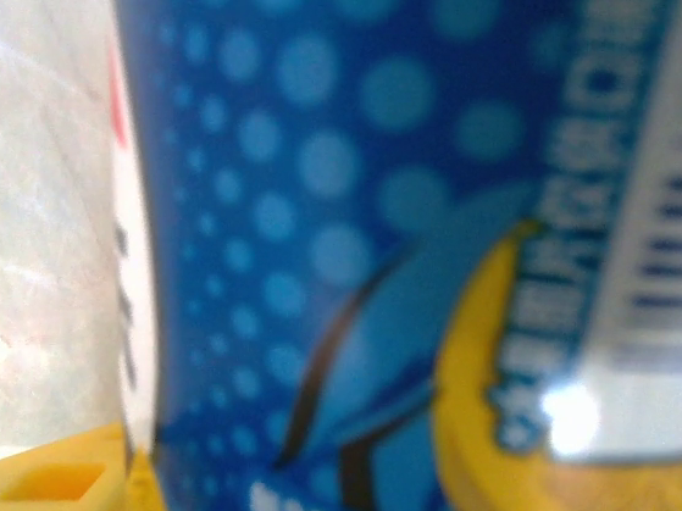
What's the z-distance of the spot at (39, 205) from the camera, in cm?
8.0 cm

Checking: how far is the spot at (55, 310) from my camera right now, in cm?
8.5 cm

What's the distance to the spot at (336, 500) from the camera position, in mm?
50 mm

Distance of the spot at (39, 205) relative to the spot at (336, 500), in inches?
2.7 in

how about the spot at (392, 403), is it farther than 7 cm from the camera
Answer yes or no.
no

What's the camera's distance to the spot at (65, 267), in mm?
83 mm

